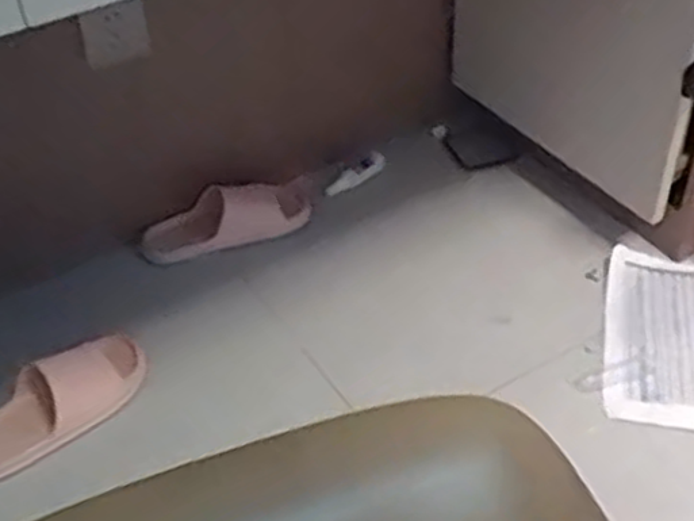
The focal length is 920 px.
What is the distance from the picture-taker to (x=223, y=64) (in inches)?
47.16

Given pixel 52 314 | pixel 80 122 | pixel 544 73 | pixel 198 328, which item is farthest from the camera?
pixel 544 73

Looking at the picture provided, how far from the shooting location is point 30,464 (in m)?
1.10

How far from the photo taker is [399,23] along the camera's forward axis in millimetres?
1358

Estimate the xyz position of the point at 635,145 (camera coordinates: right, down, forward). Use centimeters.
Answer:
(54.1, -21.6, 172.5)

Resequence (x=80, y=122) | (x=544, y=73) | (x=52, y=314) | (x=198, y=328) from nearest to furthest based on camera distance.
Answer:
(x=80, y=122), (x=198, y=328), (x=52, y=314), (x=544, y=73)

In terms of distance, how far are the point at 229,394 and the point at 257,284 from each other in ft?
0.62

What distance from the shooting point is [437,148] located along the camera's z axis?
1.53m

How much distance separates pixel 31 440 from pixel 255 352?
0.980 feet

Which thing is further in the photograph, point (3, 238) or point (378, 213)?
point (378, 213)

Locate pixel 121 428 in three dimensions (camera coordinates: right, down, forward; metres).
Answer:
(-0.285, 0.212, 1.152)

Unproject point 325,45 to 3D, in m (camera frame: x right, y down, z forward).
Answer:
(-0.030, -0.301, 1.285)

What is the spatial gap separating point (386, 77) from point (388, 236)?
247mm

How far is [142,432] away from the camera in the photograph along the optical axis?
1170 millimetres

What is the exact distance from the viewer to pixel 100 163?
120.9 cm

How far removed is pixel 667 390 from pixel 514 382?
0.18 m

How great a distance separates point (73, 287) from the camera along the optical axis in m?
1.35

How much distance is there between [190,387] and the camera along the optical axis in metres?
1.18

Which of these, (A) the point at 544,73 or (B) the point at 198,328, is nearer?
(B) the point at 198,328

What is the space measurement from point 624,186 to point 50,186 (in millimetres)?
1110

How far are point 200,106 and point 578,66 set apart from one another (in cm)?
71.5

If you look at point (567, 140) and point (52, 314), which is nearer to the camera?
point (52, 314)

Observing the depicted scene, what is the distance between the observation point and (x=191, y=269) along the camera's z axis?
1349 mm
